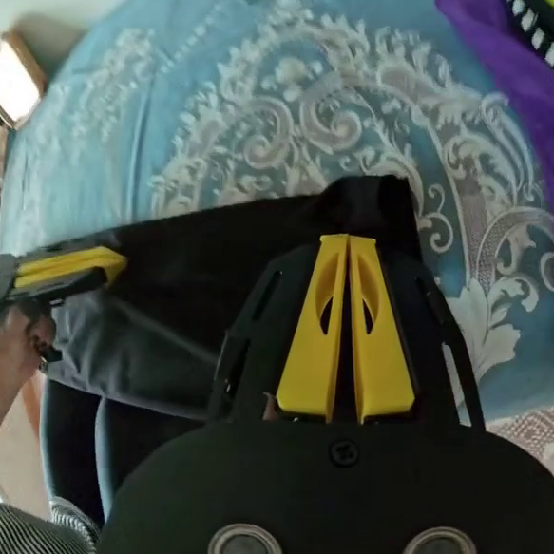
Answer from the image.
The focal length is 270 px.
Check whether the spot at column 272, row 172 lies at a greater depth than the spot at column 363, row 141. Yes
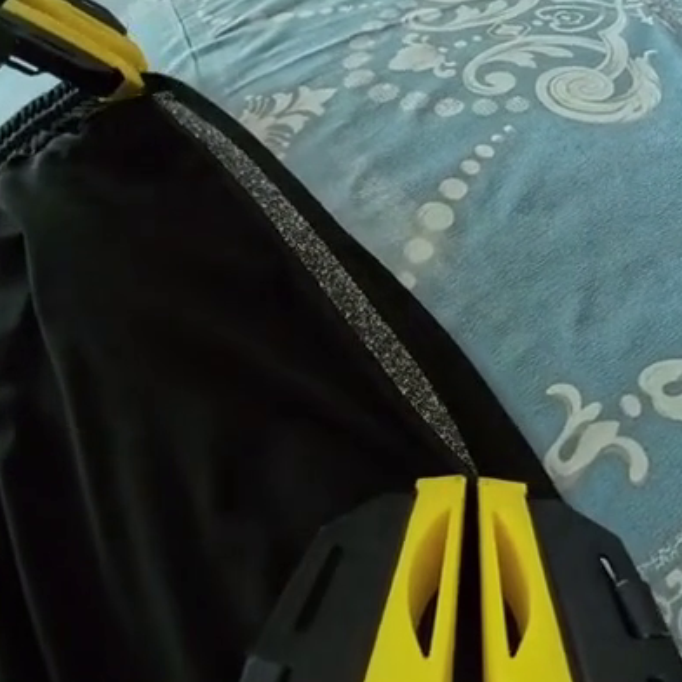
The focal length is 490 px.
Check whether the spot at column 568, row 470 lies at a greater depth than the spot at column 458, row 66. No
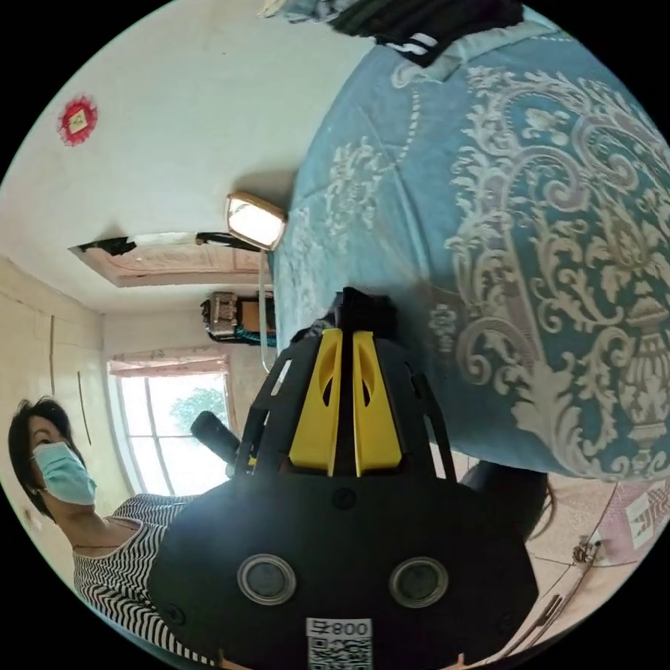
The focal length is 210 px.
Check whether the spot at column 255, row 379 lies at a greater depth than the spot at column 184, row 289. Yes
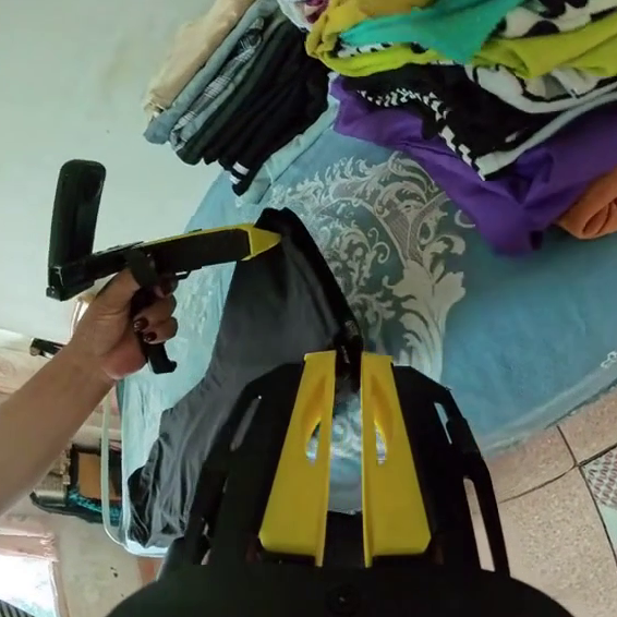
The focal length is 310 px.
Check whether the spot at column 428, row 137 lies at a greater depth than the spot at column 587, row 576. No
